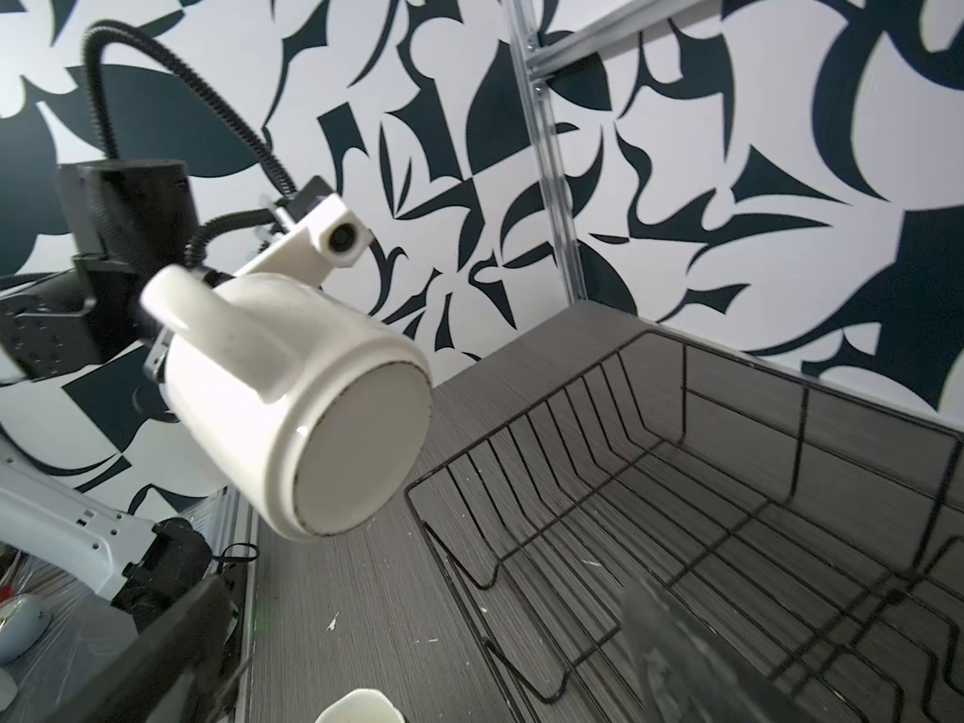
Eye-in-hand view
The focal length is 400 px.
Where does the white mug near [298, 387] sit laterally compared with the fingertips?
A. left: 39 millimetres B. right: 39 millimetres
A.
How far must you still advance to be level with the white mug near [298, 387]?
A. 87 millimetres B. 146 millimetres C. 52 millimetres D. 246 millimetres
C.
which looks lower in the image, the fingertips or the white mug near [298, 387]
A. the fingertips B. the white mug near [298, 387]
A.
